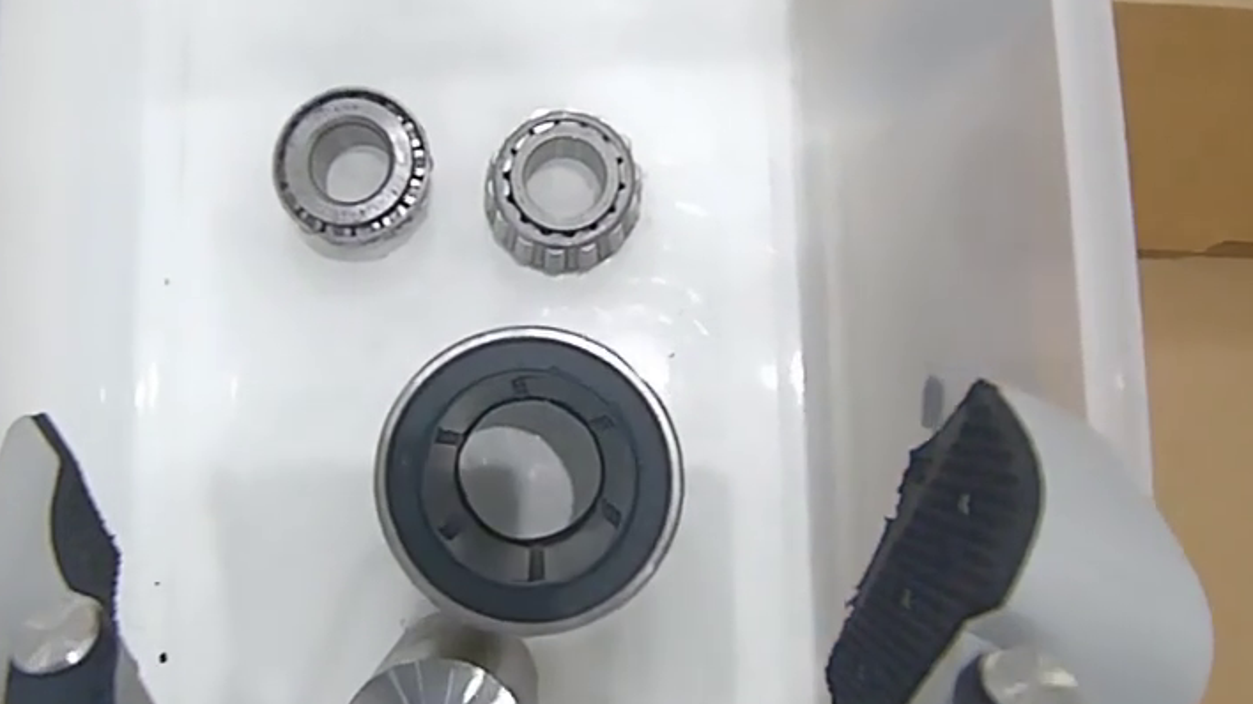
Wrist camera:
[INFO] the hollow cylindrical bearing at x=553, y=239_width: 3.7 cm.
[INFO] the hollow cylindrical bearing at x=553, y=239 distance to camera: 20.0 cm.
